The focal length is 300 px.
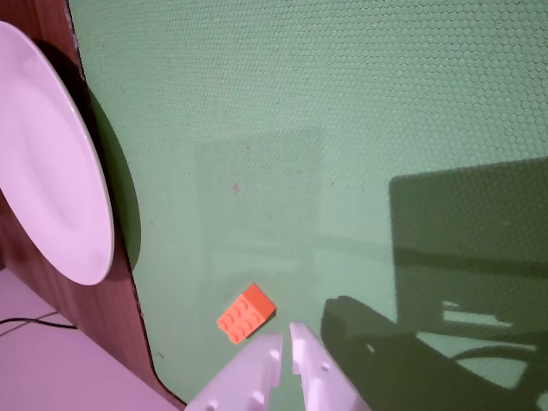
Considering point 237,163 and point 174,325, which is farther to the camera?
point 174,325

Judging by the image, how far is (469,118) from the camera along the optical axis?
3.40 inches

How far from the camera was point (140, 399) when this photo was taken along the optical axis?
303 millimetres

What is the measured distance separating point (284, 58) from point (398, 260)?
0.08 metres

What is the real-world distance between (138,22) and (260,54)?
0.235ft

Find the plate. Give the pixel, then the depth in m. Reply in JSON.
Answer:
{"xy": [49, 171], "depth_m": 0.240}

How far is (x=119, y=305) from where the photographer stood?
265mm

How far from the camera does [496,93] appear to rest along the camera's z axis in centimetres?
8.2

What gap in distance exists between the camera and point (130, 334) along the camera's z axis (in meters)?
0.28

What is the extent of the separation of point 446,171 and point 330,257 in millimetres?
50

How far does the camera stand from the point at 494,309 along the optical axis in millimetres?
95

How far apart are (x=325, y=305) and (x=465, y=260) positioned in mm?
57

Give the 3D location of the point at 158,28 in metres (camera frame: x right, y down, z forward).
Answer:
(-0.052, -0.079, 0.137)

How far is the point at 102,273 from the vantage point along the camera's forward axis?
0.682 ft

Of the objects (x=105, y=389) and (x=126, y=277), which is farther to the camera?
(x=105, y=389)

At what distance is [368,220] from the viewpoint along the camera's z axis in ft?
0.36

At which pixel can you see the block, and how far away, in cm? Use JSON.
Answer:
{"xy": [246, 314], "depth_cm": 14.8}

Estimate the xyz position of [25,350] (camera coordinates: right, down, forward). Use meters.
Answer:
(-0.346, 0.202, 0.380)

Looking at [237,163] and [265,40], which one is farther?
[237,163]
